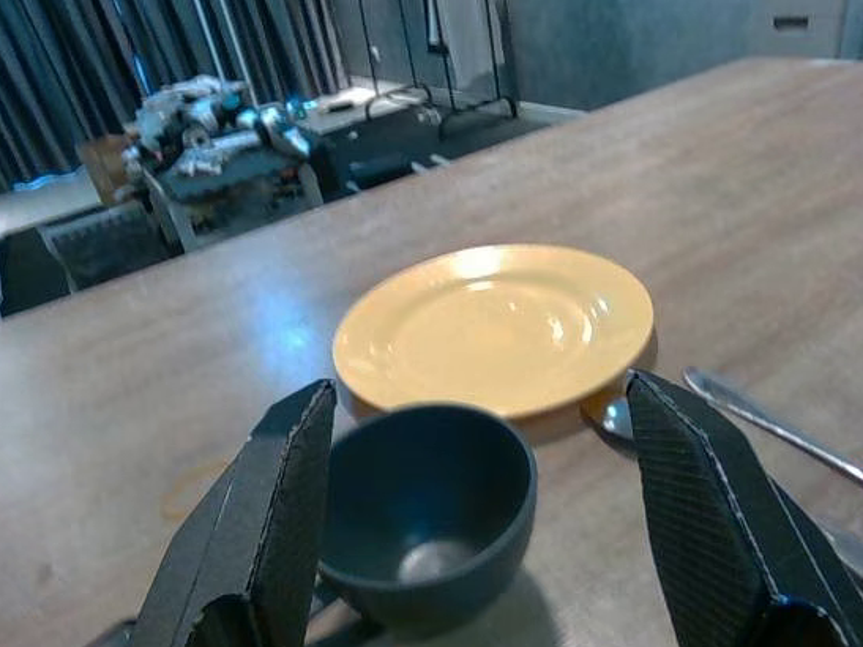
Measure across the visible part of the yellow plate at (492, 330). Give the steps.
Physical size ~ 19.7 cm
Edges: (338, 330), (650, 330)
Size in pixels = 650 - 338 = 312 px
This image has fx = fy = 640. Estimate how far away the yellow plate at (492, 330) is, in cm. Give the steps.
Distance = focal length * physical size / size in pixels = 640 * 19.7 / 312 = 40.4 cm
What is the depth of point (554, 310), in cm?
41.9
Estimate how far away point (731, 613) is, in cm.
7.0
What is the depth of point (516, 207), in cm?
60.6
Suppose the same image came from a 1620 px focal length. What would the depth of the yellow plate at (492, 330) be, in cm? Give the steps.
Distance = focal length * physical size / size in pixels = 1620 * 19.7 / 312 = 102.3 cm
